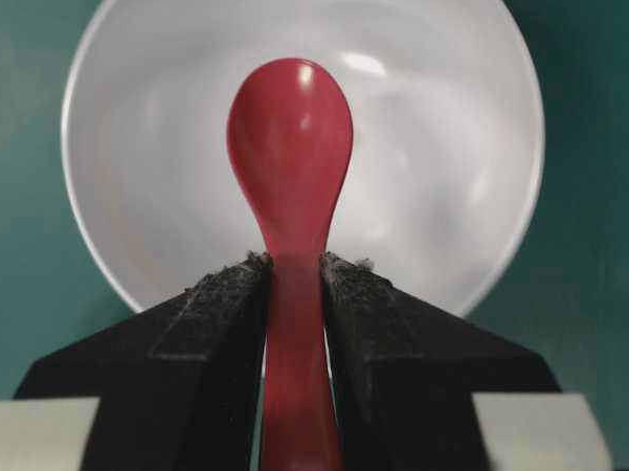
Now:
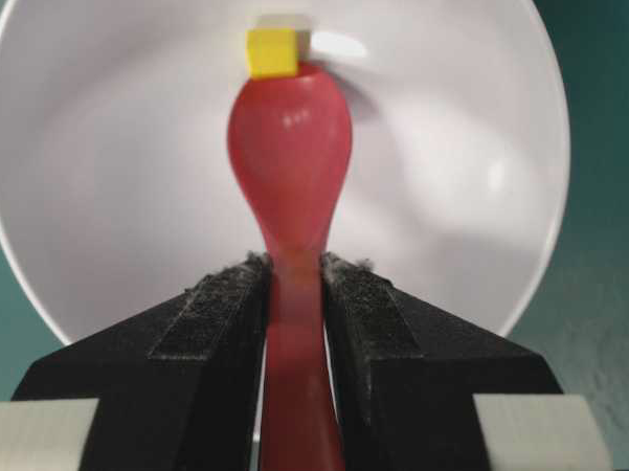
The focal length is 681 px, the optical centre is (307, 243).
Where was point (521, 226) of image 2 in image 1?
[495, 210]
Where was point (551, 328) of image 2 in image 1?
[513, 321]
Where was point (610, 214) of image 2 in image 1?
[566, 226]
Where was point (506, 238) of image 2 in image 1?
[482, 220]
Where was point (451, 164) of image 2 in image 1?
[439, 167]
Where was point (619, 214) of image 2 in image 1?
[572, 226]
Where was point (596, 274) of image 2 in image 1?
[552, 277]
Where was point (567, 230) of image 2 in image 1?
[530, 238]
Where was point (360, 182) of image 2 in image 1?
[362, 181]
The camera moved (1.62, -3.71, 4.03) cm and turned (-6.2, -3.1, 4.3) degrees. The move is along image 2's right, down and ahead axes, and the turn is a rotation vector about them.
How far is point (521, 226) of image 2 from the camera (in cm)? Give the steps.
In image 1: (495, 210)
Lens distortion: small
Corrected for the turn = (495, 210) rotated by (6.2, 3.1, -4.3) degrees = (532, 118)
Disparity in y = 118 − 226 = -108 px
Pixels from centre = 118 − 243 = -125 px
Depth = (focal length × move down − pixels from centre × move ahead) / disparity = (681 × (-3.71) − (-125) × 4.03) / (-108) = (-2526.51 − (-503.75)) / (-108) = -2022.76 / (-108) = 18.7 cm
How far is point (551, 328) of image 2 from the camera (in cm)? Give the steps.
In image 1: (513, 321)
Lens distortion: small
Corrected for the turn = (513, 321) rotated by (6.2, 3.1, -4.3) degrees = (555, 231)
Disparity in y = 231 − 328 = -97 px
Pixels from centre = 231 − 243 = -12 px
Depth = (focal length × move down − pixels from centre × move ahead) / disparity = (681 × (-3.71) − (-12) × 4.03) / (-97) = (-2526.51 − (-48.36)) / (-97) = -2478.15 / (-97) = 25.5 cm
